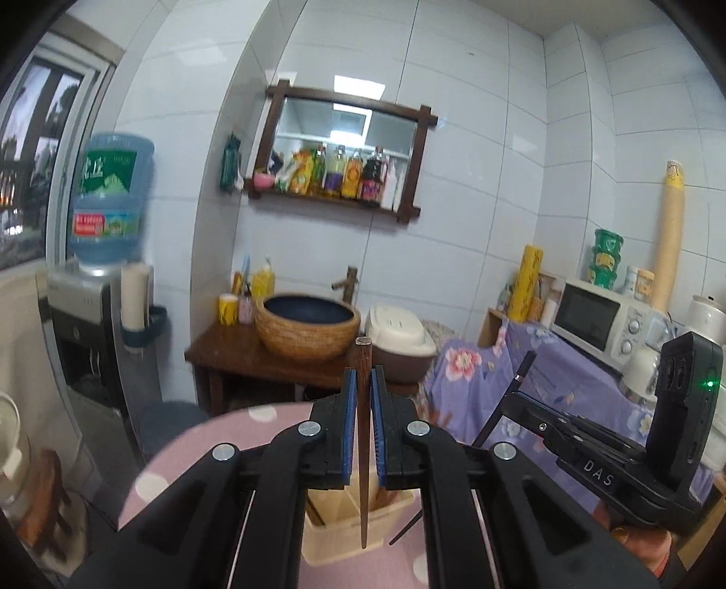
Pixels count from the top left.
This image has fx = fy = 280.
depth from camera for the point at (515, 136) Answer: Roughly 1129 mm.
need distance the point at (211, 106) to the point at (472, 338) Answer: 1570 mm
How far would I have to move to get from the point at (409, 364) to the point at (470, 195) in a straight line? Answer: I'd say 884 mm.
